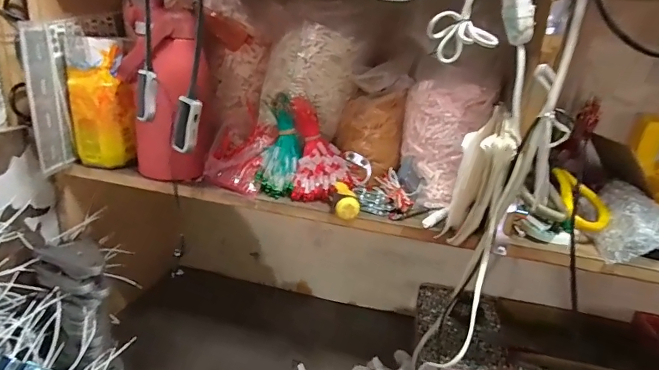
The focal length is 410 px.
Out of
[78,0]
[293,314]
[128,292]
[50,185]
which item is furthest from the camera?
[293,314]

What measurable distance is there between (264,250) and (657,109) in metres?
0.68

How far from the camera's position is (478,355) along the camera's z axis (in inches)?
24.92

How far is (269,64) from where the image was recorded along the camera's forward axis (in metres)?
0.57

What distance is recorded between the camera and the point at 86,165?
0.56 m

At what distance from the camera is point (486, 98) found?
50.6 cm

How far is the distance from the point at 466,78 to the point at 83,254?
545mm

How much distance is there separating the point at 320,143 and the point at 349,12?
18.1cm

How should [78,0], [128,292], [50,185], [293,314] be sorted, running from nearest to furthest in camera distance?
[50,185]
[78,0]
[128,292]
[293,314]

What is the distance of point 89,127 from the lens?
53.2 cm

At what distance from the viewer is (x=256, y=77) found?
23.42 inches

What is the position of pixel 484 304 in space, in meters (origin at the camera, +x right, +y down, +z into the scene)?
(0.268, 0.207, 0.712)

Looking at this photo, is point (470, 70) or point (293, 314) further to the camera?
point (293, 314)

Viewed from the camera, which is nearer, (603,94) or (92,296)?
(92,296)

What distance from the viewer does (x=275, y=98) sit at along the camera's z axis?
0.54 m

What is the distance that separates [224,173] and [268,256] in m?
0.33

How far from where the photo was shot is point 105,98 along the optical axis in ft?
1.71

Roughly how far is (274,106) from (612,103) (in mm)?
487

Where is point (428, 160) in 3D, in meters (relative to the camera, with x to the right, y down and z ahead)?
(0.128, -0.031, 0.533)

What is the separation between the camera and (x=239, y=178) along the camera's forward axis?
0.52m

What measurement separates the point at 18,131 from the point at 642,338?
905 mm

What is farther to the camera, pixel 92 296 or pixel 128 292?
pixel 128 292

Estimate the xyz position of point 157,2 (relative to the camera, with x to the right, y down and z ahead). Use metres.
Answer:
(-0.206, -0.218, 0.492)
